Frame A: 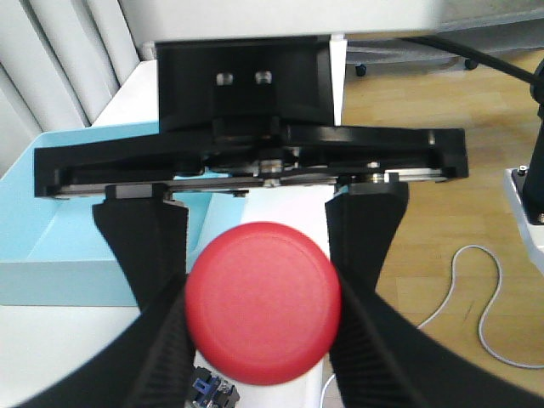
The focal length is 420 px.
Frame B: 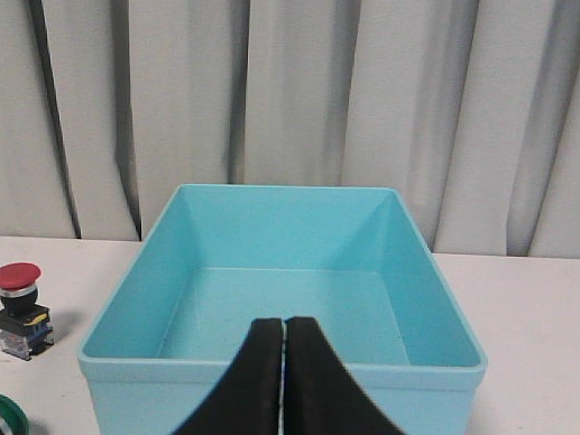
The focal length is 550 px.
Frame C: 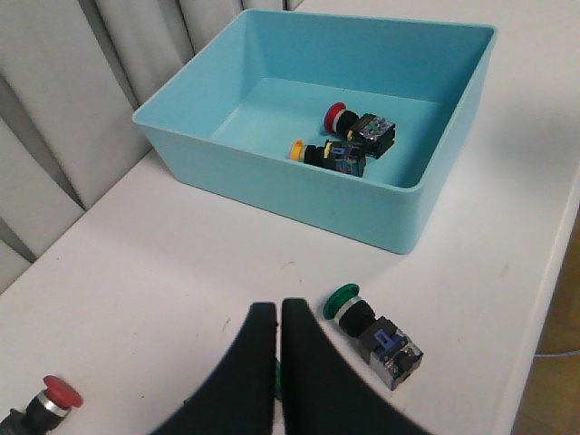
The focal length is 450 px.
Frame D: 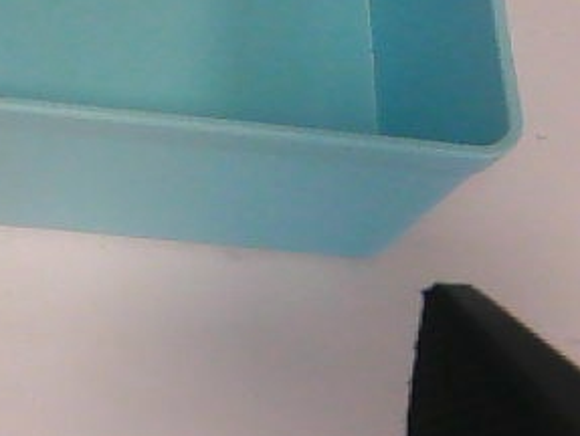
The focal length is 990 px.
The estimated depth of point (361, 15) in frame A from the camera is 10.4 cm.
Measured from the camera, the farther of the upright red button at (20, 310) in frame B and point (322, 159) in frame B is point (322, 159) in frame B.
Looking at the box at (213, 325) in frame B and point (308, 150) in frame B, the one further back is point (308, 150) in frame B.
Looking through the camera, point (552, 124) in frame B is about 61.3 cm away.
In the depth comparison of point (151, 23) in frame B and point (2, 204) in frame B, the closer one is point (151, 23) in frame B.
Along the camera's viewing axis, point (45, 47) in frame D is 38.1 cm out.
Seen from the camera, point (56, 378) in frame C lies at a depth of 35.0 cm.
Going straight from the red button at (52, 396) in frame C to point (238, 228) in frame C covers 20.3 cm.
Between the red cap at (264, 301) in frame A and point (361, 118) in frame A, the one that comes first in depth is the red cap at (264, 301) in frame A.
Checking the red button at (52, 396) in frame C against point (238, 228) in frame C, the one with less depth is the red button at (52, 396) in frame C.
